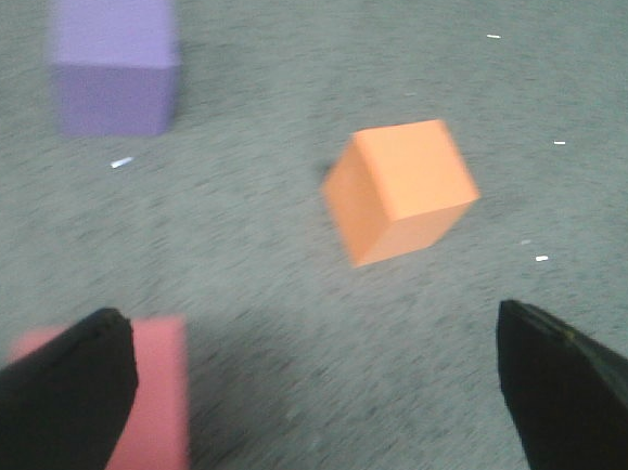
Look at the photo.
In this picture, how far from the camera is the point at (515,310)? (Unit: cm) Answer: roughly 9.7 cm
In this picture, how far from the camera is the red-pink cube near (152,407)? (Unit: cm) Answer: roughly 20.4 cm
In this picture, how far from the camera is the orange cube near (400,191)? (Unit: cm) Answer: roughly 29.2 cm
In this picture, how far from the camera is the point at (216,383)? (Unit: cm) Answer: roughly 27.5 cm
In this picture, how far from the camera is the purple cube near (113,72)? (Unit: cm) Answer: roughly 28.1 cm
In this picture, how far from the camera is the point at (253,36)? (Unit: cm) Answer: roughly 40.4 cm
